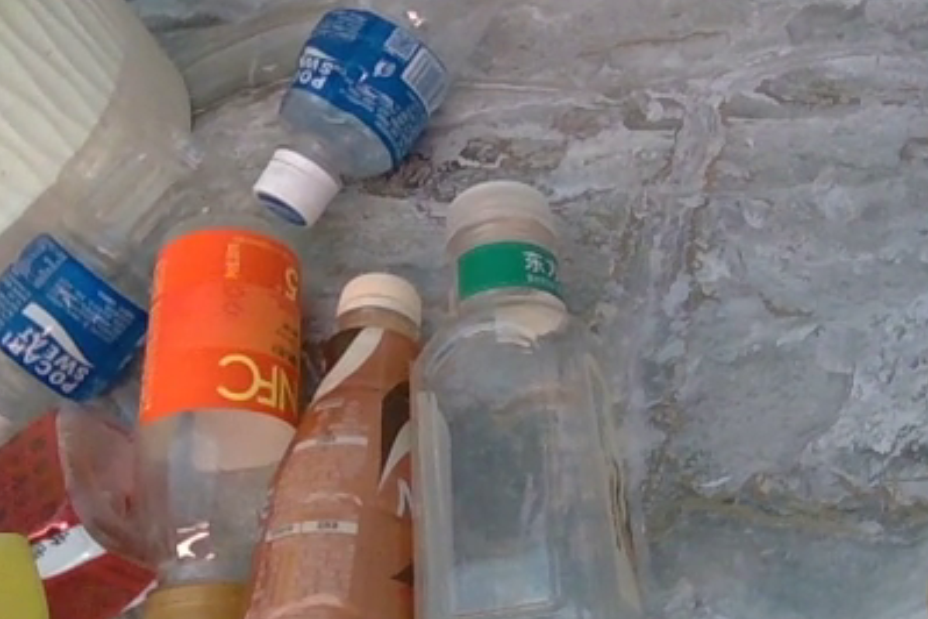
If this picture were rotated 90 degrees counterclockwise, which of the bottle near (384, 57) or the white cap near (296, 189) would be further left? The bottle
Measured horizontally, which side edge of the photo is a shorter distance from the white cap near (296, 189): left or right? Left
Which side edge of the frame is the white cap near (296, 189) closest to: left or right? Left
